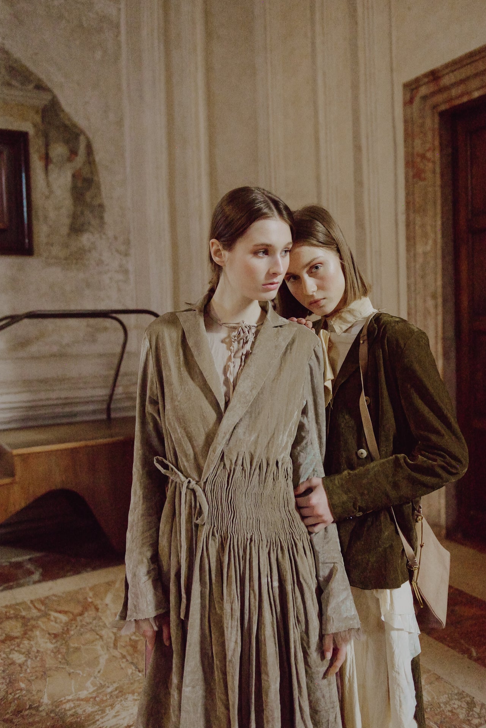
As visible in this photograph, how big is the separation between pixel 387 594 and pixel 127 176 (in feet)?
14.1

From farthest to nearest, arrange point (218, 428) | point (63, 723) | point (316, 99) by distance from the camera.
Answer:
point (316, 99) → point (63, 723) → point (218, 428)

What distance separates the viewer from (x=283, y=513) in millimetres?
1344

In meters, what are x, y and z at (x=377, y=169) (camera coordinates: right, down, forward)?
(0.89, -1.29, 3.98)

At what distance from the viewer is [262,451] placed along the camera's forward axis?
132 centimetres

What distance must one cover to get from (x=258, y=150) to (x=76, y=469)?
307 cm

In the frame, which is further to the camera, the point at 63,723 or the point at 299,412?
the point at 63,723

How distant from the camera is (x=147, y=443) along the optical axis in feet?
4.71

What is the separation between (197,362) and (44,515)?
3.68m

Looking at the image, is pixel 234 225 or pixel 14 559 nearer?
pixel 234 225

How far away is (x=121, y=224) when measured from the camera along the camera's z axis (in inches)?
195

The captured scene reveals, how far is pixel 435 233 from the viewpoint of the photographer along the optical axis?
3.75 metres

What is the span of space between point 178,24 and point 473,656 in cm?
498

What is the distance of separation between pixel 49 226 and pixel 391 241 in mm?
2602

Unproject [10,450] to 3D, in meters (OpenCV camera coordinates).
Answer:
(-1.34, 0.50, 3.51)

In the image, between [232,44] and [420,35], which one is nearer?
[420,35]

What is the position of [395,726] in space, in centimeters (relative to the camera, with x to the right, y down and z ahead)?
(37, 87, 145)

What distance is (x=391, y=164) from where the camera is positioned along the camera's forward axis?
12.7 feet

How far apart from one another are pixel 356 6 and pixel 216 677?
4145mm

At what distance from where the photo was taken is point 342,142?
4.21 meters

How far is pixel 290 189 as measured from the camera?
15.5ft

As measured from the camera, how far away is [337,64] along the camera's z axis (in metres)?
4.20

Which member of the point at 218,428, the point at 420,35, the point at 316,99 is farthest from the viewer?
the point at 316,99
